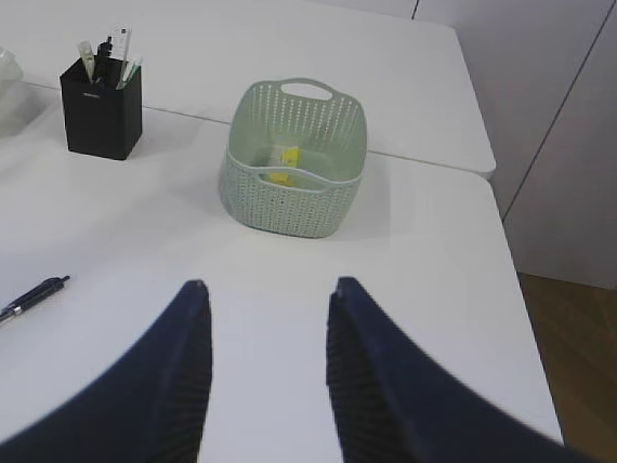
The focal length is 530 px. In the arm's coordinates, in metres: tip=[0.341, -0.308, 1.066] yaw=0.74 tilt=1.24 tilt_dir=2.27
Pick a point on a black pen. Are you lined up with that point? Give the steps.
Black pen: at (50, 285)
Spot straight below the gripper: below the image
Error right in the image ≈ -0.156 m
Error up in the image ≈ 0.228 m
Image right, in the arm's axes = (cos(yaw), sin(yaw)) = (cos(0.74), sin(0.74)) = (0.738, 0.674)
Image up, in the arm's axes = (-sin(yaw), cos(yaw)) = (-0.674, 0.738)
Move = error right * image right + error up * image up = -0.156 * (0.738, 0.674) + 0.228 * (-0.674, 0.738) = (-0.269, 0.063) m
New position = tip + move = (0.341, -0.308) + (-0.269, 0.063) = (0.072, -0.245) m
Length of the move = sqrt((-0.269)^2 + 0.063^2) = 0.276 m
Lined up (within 0.02 m)? 0.276 >= 0.02, so no
